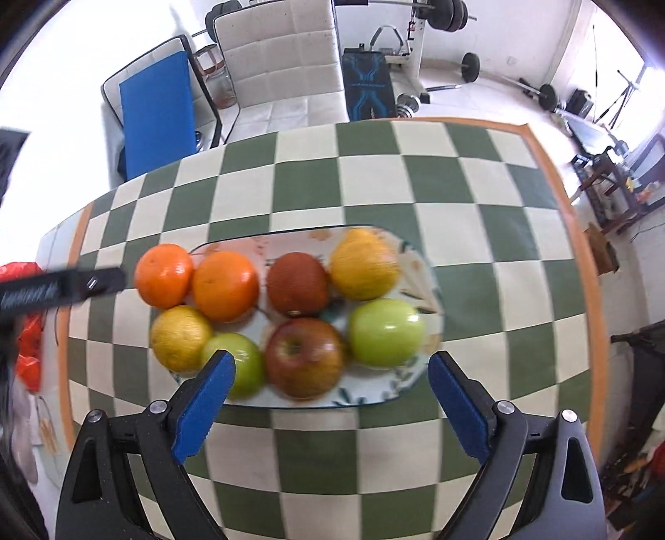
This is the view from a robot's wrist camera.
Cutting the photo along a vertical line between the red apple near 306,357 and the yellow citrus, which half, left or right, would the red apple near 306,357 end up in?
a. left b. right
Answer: b
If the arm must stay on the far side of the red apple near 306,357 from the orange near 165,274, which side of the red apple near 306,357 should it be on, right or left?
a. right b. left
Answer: a
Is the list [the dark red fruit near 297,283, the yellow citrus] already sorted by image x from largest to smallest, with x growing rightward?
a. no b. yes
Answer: b
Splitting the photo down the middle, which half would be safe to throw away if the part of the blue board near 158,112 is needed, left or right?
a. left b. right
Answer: b
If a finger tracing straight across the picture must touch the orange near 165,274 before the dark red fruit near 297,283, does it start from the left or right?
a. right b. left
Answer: b
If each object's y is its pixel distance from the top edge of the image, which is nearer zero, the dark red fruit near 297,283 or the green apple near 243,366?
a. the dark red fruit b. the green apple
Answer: a
